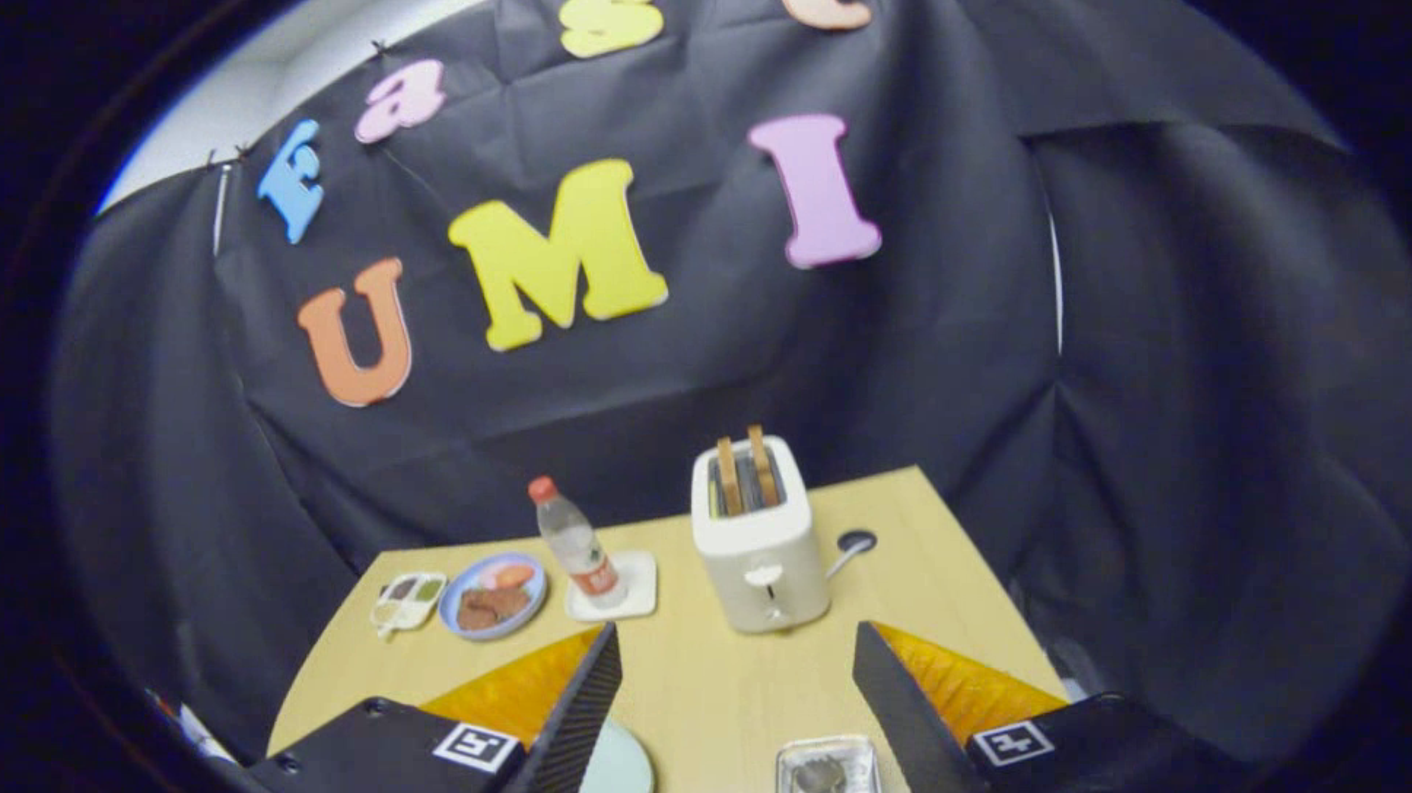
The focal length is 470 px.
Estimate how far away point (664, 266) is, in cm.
72.5
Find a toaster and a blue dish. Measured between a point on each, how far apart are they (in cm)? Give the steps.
Toaster: at (757, 544), depth ≈ 43.4 cm
Blue dish: at (498, 563), depth ≈ 69.6 cm
Offset across the image ≈ 45.0 cm
Depth offset = 69.6 - 43.4 = 26.2 cm
Straight-line distance = sqrt(offset across the image^2 + depth offset^2) = sqrt(45.0^2 + 26.2^2) = 52.1 cm
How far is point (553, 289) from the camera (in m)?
0.727
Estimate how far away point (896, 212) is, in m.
0.681
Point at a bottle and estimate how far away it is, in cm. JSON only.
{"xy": [569, 534], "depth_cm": 53.0}
